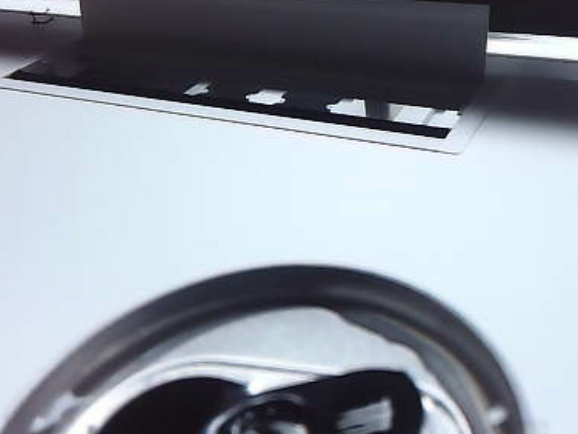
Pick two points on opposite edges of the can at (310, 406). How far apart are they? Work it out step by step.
True size ≈ 18.4 cm
Edge pixels: (20, 406), (521, 406)
Apparent size = 521 - 20 = 501 px
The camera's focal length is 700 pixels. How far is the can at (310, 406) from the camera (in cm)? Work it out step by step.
Distance from the camera = focal length × true size / apparent size = 700 × 18.4 / 501 = 25.7 cm
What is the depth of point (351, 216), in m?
0.356
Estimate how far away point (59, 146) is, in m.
0.446
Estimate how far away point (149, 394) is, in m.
0.262
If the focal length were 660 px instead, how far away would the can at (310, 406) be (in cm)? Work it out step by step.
Distance from the camera = focal length × true size / apparent size = 660 × 18.4 / 501 = 24.2 cm
